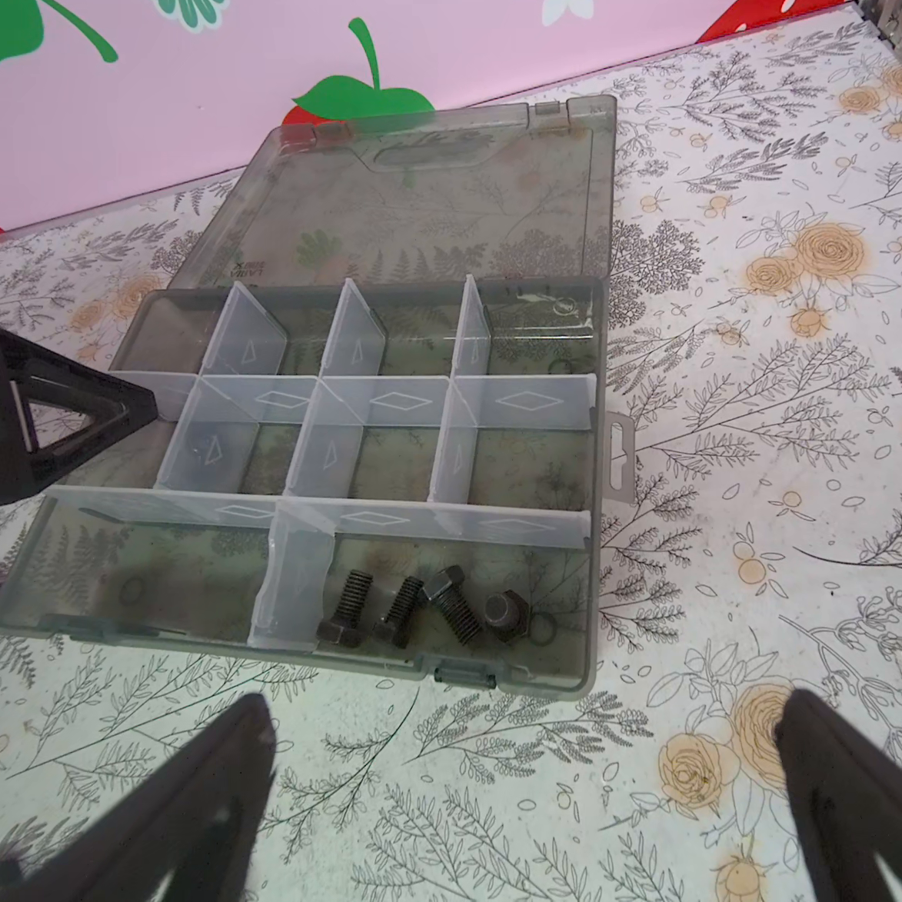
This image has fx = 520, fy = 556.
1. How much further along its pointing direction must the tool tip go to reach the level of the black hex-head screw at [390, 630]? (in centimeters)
Estimated 12.2 cm.
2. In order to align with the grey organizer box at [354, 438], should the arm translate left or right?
Should be left.
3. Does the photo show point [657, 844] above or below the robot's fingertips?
In the photo, point [657, 844] is below the robot's fingertips.
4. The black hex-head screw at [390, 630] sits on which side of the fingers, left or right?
Left!
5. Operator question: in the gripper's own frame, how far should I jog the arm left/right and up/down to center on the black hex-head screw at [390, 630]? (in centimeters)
Move 6.4 cm to the left and 10.7 cm down.
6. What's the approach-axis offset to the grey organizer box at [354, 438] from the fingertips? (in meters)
The grey organizer box at [354, 438]: 0.214 m.
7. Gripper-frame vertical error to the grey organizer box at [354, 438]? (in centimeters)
The up/down offset of the grey organizer box at [354, 438] from the tool axis, in gripper coordinates, is 5.7 cm down.
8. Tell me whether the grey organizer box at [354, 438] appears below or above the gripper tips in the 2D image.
In the 2D image, the grey organizer box at [354, 438] is above the gripper tips.
